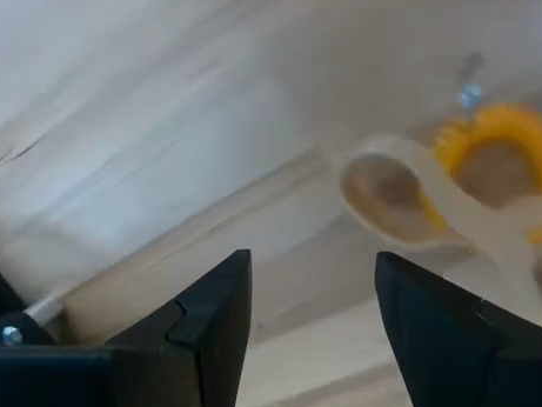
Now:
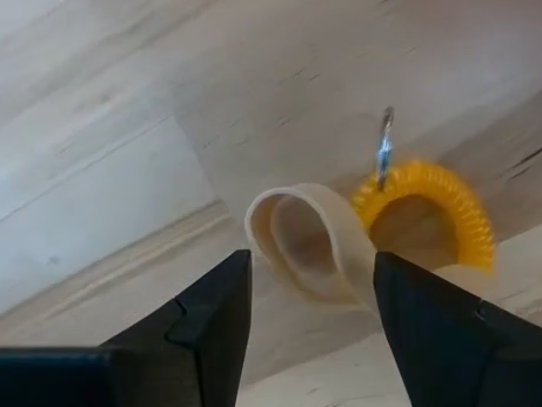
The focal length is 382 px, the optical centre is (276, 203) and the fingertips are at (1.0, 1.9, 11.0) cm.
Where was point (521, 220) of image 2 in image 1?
out of view
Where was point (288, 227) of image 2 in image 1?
[378, 170]
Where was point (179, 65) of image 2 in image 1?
[274, 32]
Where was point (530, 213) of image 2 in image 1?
out of view
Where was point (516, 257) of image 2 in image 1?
out of view
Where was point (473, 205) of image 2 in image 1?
out of view
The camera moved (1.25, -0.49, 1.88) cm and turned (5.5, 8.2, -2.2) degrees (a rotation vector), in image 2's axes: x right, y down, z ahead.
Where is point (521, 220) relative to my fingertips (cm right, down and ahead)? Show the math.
Same point in image 1: out of view, so can't triangulate
Depth ~ 12.3 cm
Right of the camera = (x - centre x) * depth / focal length = (521 - 276) * 12.3 / 382 = 7.9 cm
Down from the camera = (y - centre y) * depth / focal length = (220 - 203) * 12.3 / 382 = 0.5 cm
From the fingertips = (right, down, depth) - fingertips = (7.9, 0.5, 12.3) - (1.0, 1.9, 11.0) = (6.9, -1.4, 1.3) cm
Would the fingertips close on that exact spot? no
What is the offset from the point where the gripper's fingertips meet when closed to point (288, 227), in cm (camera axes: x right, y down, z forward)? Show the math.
Same point in image 1: (378, 170)
Lens distortion: small
With the camera's turn undone = (378, 170) rotated by (-5.5, -8.2, 2.2) degrees = (321, 210)
Disparity in x = 321 - 288 = 33 px
Pixels from centre = 321 - 276 = 45 px
Depth = (focal length * move right - pixels from centre * move ahead) / disparity = (382 * 1.25 - 45 * 1.88) / 33 = (477.5 - 84.6) / 33 = 392.9 / 33 = 11.9 cm
Right of the camera = (x - centre x) * depth / focal length = (288 - 276) * 11.9 / 382 = 0.4 cm
Down from the camera = (y - centre y) * depth / focal length = (227 - 203) * 11.9 / 382 = 0.7 cm
From the fingertips = (right, down, depth) - fingertips = (0.4, 0.7, 11.9) - (1.0, 1.9, 11.0) = (-0.6, -1.2, 0.9) cm
Would the fingertips close on that exact spot? maybe
